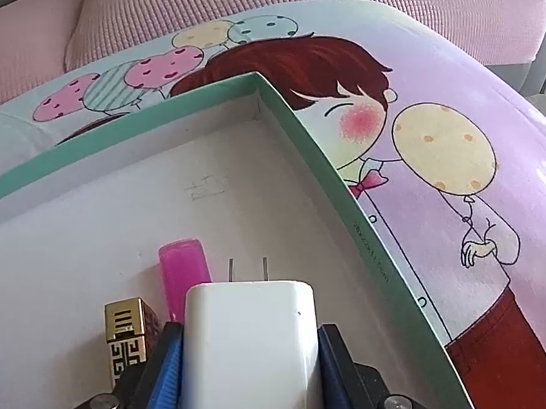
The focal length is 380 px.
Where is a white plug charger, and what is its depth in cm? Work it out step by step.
Position in the image: (252, 347)
Edges: (183, 356), (317, 349)
Span in the image = sqrt((317 - 183)^2 + (356 - 349)^2) = 134 px
Real span: about 3.9 cm
Distance = focal length * real span / span in the image = 380 * 3.9 / 134 = 11.1 cm
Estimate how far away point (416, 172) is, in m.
0.170
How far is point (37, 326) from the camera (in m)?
0.158
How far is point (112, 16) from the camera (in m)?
0.383
